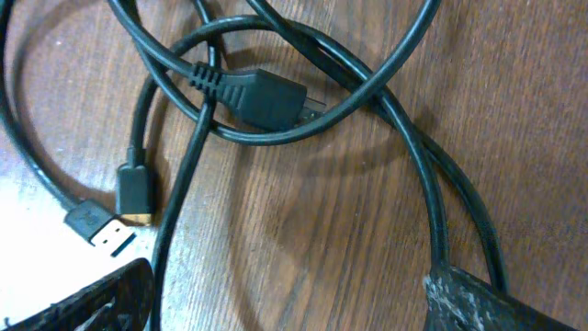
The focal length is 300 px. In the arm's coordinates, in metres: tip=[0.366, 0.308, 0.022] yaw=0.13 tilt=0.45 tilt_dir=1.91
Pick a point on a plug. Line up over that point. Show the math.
Plug: at (264, 97)
Where the gripper would land: (298, 248)
Gap right in the image ≈ -0.011 m
Gap up in the image ≈ 0.059 m
Image right, in the arm's axes = (cos(yaw), sin(yaw)) = (cos(0.13), sin(0.13)) = (0.992, 0.130)
Image up, in the arm's axes = (-sin(yaw), cos(yaw)) = (-0.130, 0.992)
Move = gap right * image right + gap up * image up = -0.011 * (0.992, 0.130) + 0.059 * (-0.130, 0.992) = (-0.019, 0.057) m
Goal = tip + move = (0.366, 0.308) + (-0.019, 0.057) = (0.347, 0.365) m
Length of the move = sqrt((-0.019)^2 + 0.057^2) = 0.060 m
Lined up before the move (within 0.02 m)? 0.060 >= 0.02, so no
